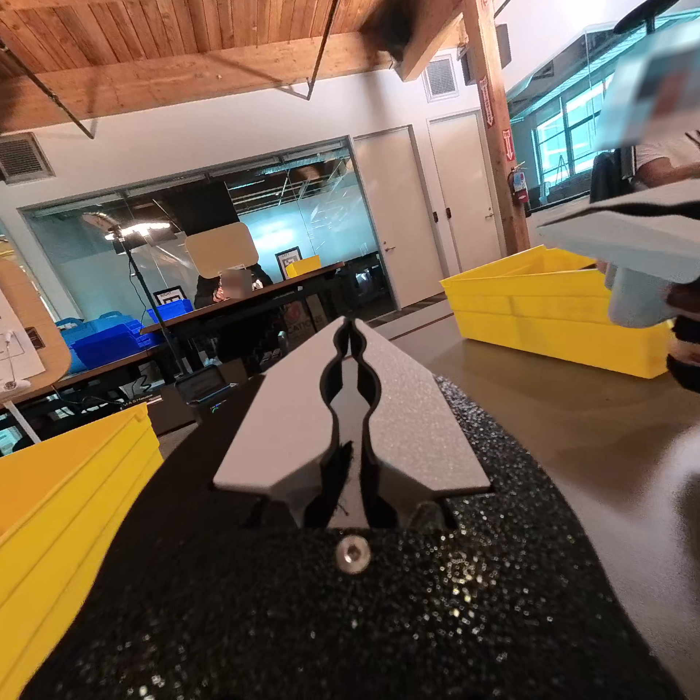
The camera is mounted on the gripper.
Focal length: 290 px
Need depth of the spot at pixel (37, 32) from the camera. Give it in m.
2.46 m

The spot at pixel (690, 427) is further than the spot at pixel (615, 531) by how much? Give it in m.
0.04 m

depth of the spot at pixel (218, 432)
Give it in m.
0.08 m

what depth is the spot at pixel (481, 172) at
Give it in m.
4.55 m

